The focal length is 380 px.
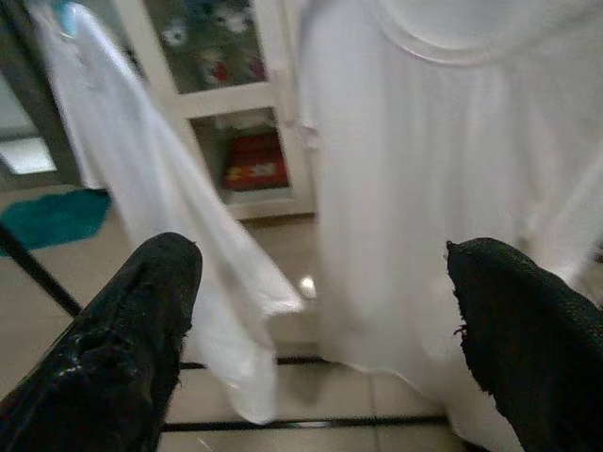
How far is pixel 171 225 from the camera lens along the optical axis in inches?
15.94

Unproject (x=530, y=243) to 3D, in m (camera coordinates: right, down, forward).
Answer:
(0.256, 0.023, 0.414)

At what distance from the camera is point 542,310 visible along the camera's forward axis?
0.069 m

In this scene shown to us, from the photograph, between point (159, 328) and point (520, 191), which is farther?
point (520, 191)

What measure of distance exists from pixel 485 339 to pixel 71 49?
437mm

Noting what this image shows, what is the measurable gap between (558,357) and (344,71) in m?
0.412

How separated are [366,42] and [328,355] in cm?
66.2

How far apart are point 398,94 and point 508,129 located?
116mm

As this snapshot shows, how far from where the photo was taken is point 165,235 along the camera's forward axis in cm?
9.5

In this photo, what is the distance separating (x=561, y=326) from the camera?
65 millimetres

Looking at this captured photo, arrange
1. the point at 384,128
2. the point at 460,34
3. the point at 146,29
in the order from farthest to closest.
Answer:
1. the point at 146,29
2. the point at 384,128
3. the point at 460,34

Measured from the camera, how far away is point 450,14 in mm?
334

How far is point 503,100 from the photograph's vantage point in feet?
1.115

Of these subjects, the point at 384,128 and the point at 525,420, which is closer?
the point at 525,420

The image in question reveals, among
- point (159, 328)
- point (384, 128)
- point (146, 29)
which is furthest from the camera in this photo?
point (146, 29)

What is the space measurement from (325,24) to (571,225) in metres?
0.322

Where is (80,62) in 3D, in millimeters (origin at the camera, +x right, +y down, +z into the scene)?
(-217, -158, 373)

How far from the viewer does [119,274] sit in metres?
0.077

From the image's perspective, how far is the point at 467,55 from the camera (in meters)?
0.339

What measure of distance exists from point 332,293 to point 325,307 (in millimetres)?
55

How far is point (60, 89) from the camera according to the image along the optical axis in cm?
44.2

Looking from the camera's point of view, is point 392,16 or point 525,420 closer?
point 525,420

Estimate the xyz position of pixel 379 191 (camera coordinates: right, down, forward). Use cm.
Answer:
(10.3, -4.0, 49.0)
